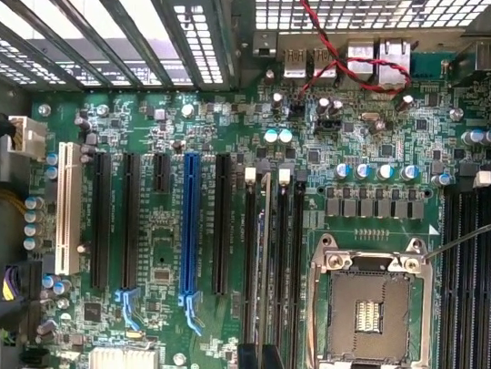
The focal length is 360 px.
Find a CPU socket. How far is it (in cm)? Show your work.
Position in the image: (371, 316)
Edge pixels: (306, 316), (431, 322)
Span in pixels = sqrt((431 - 306)^2 + (322 - 316)^2) = 125 px
True span: about 7.9 cm
Distance from the camera = focal length * true span / span in pixels = 360 * 7.9 / 125 = 22.8 cm
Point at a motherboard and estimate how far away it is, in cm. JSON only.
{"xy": [158, 261], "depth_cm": 24.1}
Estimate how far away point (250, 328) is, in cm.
23.3
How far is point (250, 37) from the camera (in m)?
0.205
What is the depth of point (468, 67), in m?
0.206
